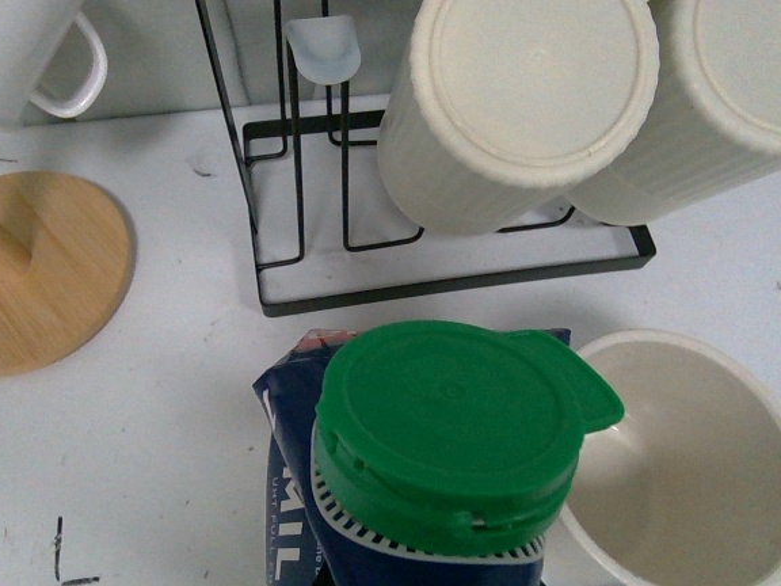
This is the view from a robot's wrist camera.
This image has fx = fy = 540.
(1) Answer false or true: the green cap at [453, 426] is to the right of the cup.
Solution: False
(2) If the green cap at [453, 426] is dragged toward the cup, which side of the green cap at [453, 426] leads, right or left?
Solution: Right
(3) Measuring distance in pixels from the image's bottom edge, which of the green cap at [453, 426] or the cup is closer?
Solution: The cup
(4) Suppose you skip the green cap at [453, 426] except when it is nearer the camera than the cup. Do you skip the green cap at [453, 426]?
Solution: No
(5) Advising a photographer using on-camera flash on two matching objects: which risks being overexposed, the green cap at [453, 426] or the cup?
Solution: The green cap
